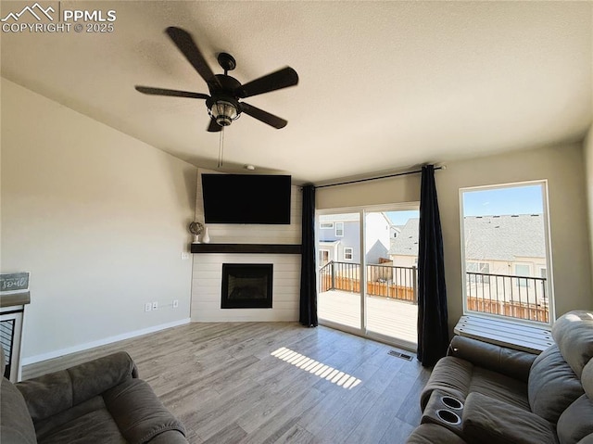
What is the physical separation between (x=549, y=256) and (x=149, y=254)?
16.5 ft

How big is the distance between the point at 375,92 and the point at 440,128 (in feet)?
2.88

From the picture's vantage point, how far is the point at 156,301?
3.63 m

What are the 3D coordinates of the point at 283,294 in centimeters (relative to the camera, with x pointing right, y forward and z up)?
(-25, 427, -132)

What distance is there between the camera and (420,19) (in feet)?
4.29

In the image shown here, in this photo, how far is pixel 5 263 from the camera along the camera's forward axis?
2.46 m

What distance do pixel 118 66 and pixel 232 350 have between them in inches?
128

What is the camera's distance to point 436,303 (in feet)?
9.28

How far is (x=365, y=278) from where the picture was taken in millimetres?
3783

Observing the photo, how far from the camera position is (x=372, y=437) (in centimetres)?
178

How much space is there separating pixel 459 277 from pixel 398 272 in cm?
110

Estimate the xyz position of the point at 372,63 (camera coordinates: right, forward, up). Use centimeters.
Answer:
(53, 162, 110)

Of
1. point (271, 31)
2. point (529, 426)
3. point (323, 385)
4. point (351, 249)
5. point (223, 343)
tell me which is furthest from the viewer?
point (351, 249)

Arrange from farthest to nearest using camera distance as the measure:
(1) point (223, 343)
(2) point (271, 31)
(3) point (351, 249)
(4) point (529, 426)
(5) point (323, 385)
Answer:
(3) point (351, 249), (1) point (223, 343), (5) point (323, 385), (2) point (271, 31), (4) point (529, 426)

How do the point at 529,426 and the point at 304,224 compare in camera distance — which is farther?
the point at 304,224

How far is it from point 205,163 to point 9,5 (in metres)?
2.51

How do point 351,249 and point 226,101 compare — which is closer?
point 226,101

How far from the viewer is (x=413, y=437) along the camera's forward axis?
121 centimetres

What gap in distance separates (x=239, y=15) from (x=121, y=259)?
11.0ft

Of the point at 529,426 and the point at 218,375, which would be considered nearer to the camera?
the point at 529,426

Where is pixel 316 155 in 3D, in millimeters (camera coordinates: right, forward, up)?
(272, 3201, 911)

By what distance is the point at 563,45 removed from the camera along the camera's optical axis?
4.42ft

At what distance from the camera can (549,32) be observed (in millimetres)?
1286
